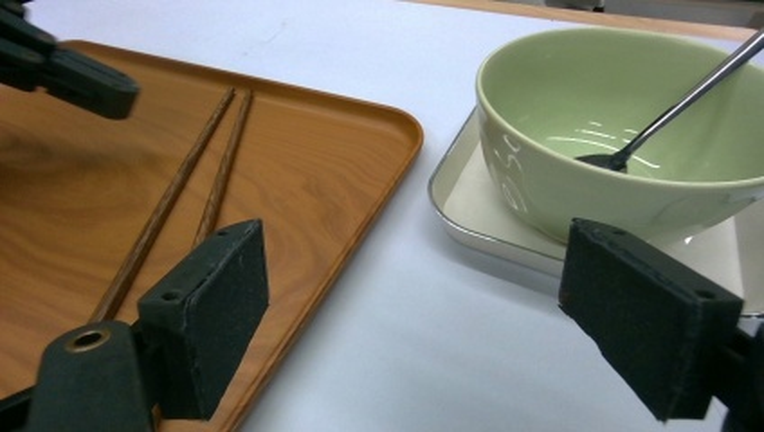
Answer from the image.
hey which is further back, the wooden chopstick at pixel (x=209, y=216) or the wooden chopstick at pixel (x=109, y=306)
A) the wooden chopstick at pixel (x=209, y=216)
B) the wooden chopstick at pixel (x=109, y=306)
A
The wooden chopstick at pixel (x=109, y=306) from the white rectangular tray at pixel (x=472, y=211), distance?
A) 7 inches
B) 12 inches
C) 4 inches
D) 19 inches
A
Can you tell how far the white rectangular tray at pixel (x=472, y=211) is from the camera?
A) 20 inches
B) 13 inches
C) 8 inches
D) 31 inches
C
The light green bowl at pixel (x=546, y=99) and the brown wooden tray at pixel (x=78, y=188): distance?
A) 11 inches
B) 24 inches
A
